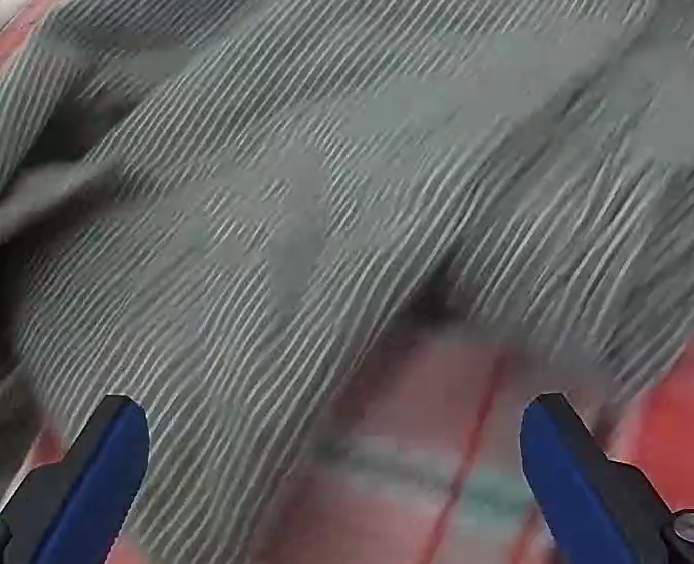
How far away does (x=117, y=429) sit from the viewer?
9.9cm

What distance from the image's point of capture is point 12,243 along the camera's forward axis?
23.3cm

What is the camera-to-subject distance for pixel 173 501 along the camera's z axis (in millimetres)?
158

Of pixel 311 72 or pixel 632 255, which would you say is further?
pixel 311 72

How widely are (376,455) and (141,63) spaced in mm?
207

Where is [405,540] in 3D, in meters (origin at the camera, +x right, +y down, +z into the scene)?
(0.015, 0.069, 0.155)

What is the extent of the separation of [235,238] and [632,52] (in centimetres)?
15.0

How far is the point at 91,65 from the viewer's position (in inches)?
10.13

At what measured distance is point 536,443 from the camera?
105mm

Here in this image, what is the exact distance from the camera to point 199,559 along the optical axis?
151 mm

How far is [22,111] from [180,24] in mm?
86

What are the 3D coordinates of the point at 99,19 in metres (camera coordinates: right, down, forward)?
(-0.119, -0.124, 0.261)

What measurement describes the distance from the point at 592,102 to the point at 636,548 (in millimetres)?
149

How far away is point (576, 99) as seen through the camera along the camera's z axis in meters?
0.183

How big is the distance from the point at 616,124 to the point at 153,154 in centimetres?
16.6

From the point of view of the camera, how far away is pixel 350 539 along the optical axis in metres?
0.160

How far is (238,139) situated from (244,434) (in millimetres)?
116

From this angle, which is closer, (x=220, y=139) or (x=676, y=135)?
(x=676, y=135)

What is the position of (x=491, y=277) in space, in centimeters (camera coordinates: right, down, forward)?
(3.9, -0.1, 16.4)

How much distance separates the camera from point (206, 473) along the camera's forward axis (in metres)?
0.159
